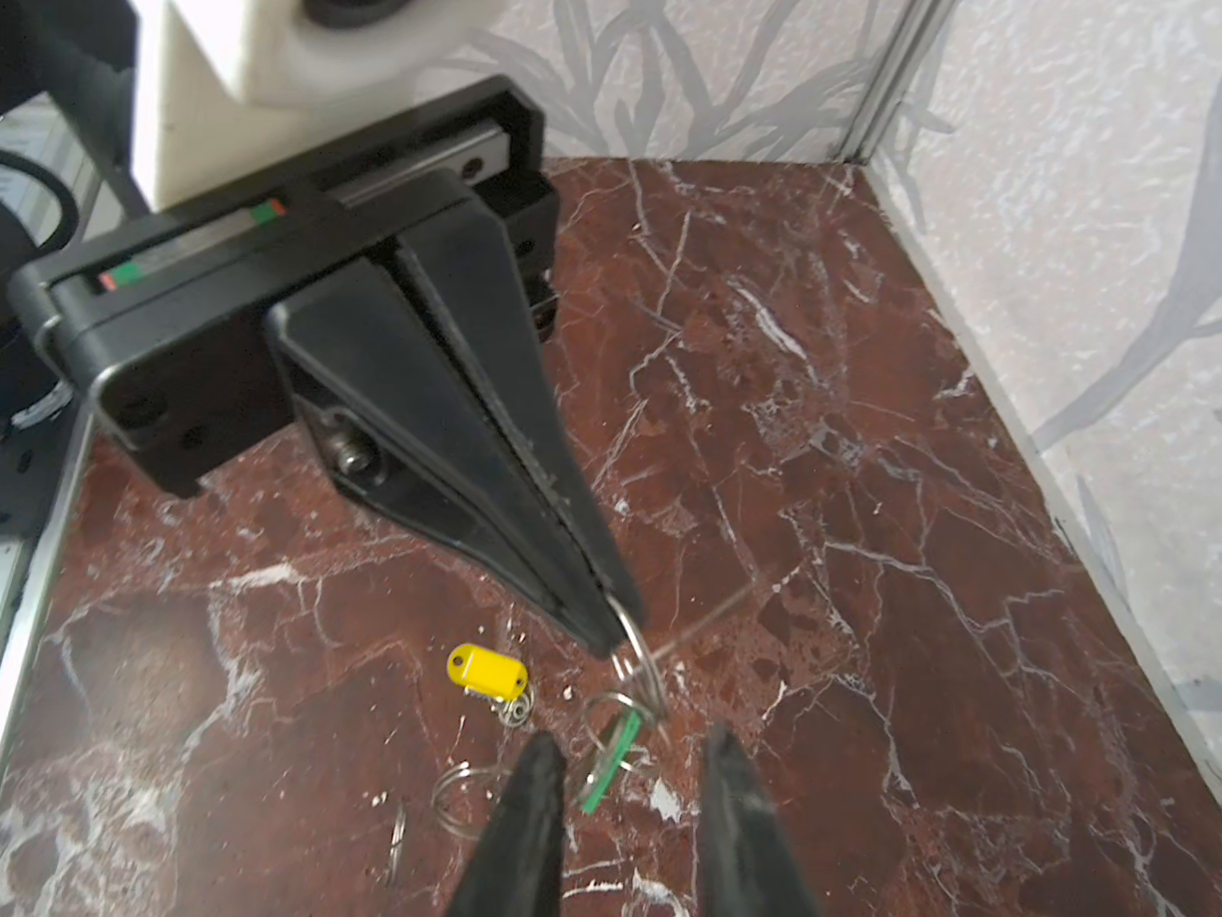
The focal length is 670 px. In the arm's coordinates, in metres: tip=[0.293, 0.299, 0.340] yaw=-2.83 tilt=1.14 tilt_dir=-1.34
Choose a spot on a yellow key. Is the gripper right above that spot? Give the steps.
Yellow key: pixel (485, 671)
Going straight down, the gripper lands at: (507, 896)
Offset right in the picture ≈ -0.024 m
Offset up in the picture ≈ 0.102 m
Picture right, in the arm's axes = (cos(yaw), sin(yaw)) = (cos(-2.83), sin(-2.83)) = (-0.952, -0.307)
Picture up, in the arm's axes = (-sin(yaw), cos(yaw)) = (0.307, -0.952)
Move = offset right · picture right + offset up · picture up = -0.024 · (-0.952, -0.307) + 0.102 · (0.307, -0.952) = (0.054, -0.090) m
Target = tip + move = (0.293, 0.299) + (0.054, -0.090) = (0.347, 0.209) m
Distance to move = √(0.054² + (-0.090)²) = 0.105 m
Lined up (within 0.02 m)? 0.105 ≥ 0.02, so no
